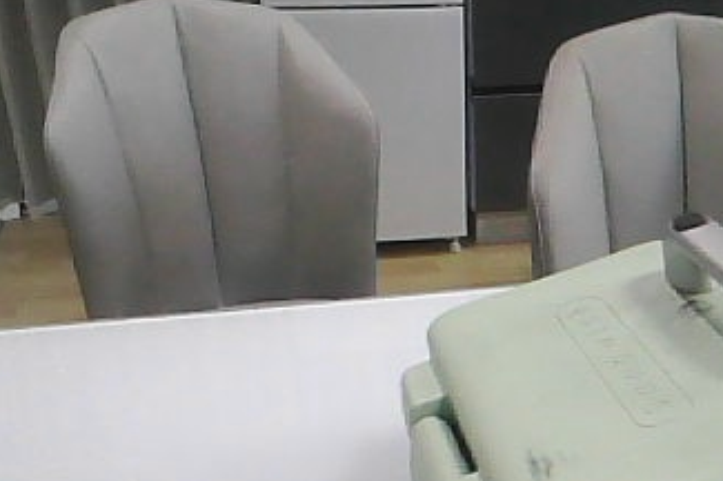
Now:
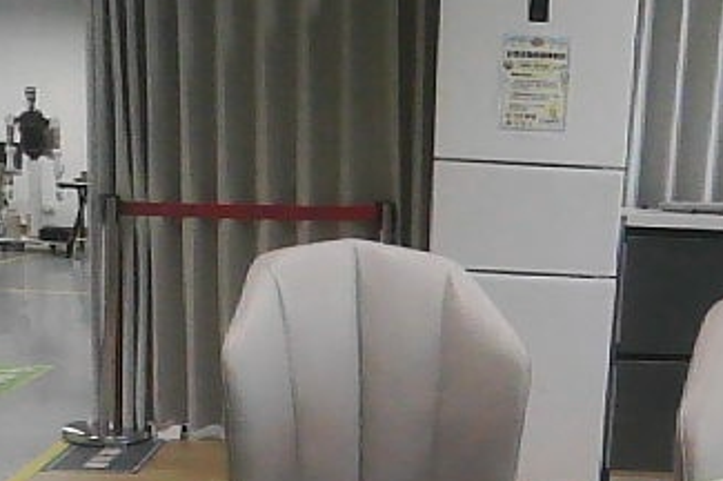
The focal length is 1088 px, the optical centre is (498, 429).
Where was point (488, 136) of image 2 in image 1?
out of view
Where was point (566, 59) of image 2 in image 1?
out of view
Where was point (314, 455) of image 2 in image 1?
[164, 241]
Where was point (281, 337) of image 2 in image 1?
[107, 115]
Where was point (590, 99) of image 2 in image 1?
out of view
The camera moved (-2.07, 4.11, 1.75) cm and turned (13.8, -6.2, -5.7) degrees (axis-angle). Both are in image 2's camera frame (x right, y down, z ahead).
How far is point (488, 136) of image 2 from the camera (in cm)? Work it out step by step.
Same point in image 1: out of view, so can't triangulate
Depth ≈ 322.0 cm
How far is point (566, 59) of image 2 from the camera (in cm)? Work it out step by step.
Same point in image 1: out of view, so can't triangulate
Depth ≈ 316.6 cm
